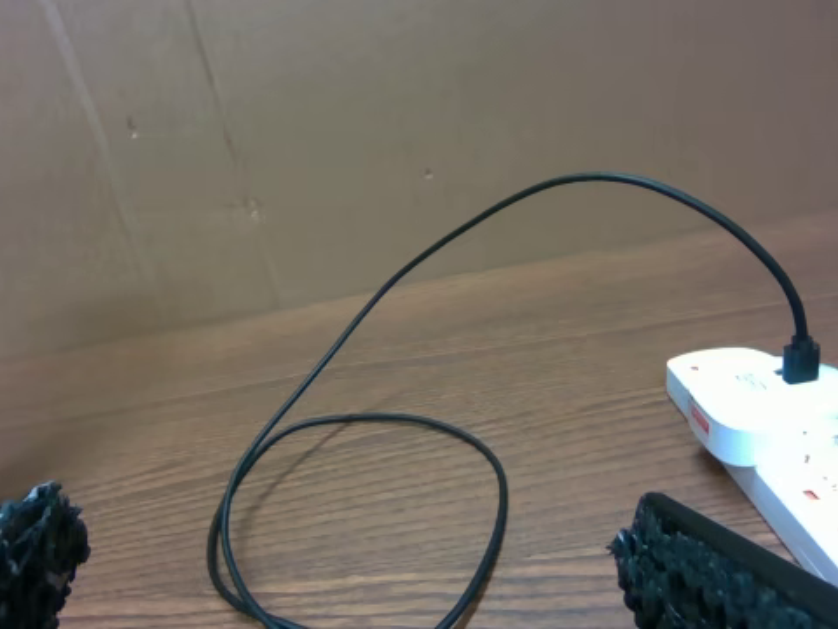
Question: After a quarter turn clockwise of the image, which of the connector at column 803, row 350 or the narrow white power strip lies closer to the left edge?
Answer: the narrow white power strip

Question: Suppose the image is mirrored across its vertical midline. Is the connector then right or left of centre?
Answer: left

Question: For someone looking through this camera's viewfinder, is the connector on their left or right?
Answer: right

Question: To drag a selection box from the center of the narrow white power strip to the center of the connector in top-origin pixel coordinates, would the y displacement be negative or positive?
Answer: negative

